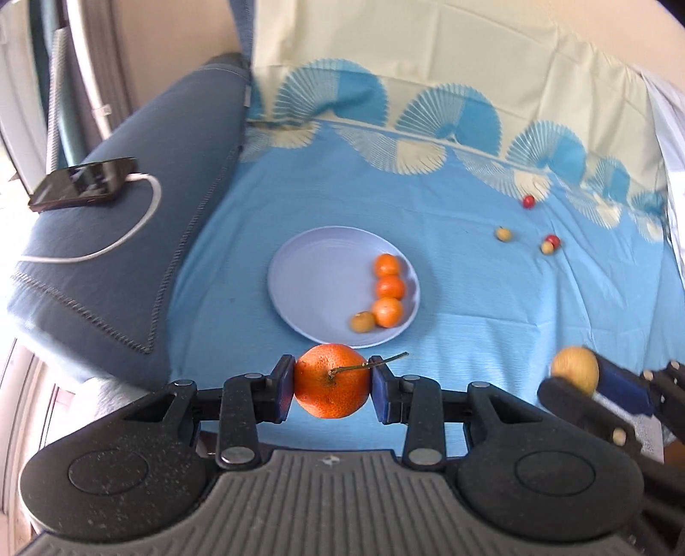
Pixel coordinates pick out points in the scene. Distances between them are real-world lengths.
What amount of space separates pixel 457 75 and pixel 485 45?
10.8 cm

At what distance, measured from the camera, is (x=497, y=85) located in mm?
563

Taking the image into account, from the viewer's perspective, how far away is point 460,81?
1.873 feet

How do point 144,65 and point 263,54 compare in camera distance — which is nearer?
point 263,54

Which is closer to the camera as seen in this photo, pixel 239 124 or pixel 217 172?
pixel 217 172

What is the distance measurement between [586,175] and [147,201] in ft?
3.285

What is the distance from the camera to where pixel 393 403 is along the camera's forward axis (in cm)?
9.5

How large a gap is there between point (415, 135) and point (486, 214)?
0.853ft

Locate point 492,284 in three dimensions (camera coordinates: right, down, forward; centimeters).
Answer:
(24.8, -0.3, 45.4)

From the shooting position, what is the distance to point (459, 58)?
0.533m

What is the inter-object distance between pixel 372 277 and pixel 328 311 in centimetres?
8.2

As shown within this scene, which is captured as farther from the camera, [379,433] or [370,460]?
[379,433]

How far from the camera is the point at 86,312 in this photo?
22.6cm

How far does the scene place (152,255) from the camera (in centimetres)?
32.4

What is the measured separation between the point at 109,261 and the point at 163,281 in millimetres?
101

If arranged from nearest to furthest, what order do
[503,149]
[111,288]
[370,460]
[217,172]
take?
[370,460] → [111,288] → [217,172] → [503,149]

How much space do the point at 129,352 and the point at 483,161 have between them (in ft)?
2.537

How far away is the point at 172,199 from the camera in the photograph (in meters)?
0.366

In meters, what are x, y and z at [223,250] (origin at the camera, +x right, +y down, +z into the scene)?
(-0.162, -0.053, 0.446)

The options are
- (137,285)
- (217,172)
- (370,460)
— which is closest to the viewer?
(370,460)

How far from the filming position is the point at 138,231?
0.294 m

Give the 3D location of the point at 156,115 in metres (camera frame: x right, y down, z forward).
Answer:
(-0.283, -0.272, 0.396)

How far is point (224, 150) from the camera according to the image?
50.8 cm
